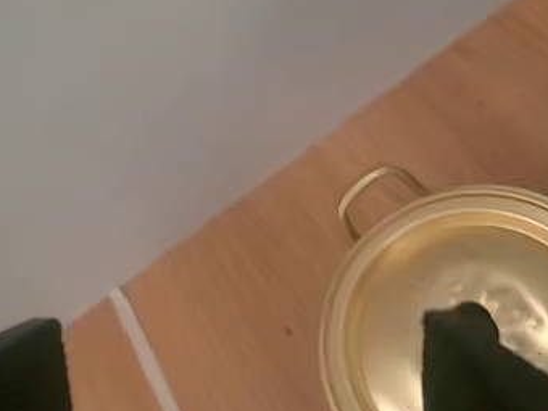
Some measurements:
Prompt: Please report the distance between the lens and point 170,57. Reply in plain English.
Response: It's roughly 35.9 centimetres from the lens.

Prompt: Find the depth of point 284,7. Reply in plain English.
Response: The camera is 37.1 centimetres from point 284,7.

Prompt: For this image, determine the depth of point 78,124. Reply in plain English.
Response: Roughly 36.6 centimetres from the viewpoint.

